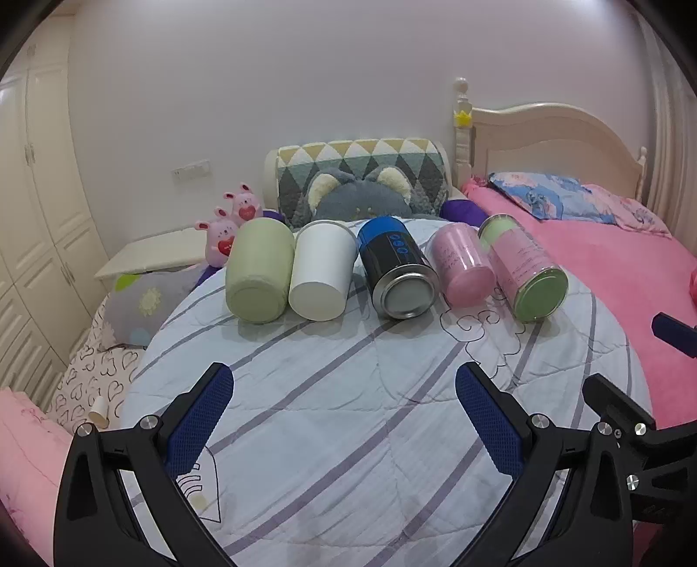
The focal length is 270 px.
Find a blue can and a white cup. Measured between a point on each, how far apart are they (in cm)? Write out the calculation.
Blue can: pixel (403, 282), depth ~ 22.2 cm
White cup: pixel (325, 244), depth ~ 25.9 cm
Difference in the image plane ~ 7.7 cm
Depth difference = 25.9 - 22.2 = 3.7 cm
Straight-line distance = sqrt(difference in the image plane**2 + depth difference**2) = sqrt(7.7**2 + 3.7**2) = 8.5 cm
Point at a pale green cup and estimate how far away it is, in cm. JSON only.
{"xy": [260, 262], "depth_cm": 24.4}
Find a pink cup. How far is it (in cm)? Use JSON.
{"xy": [461, 262], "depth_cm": 23.2}
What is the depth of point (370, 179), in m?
0.867
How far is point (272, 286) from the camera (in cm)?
23.7
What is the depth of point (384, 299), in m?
0.230
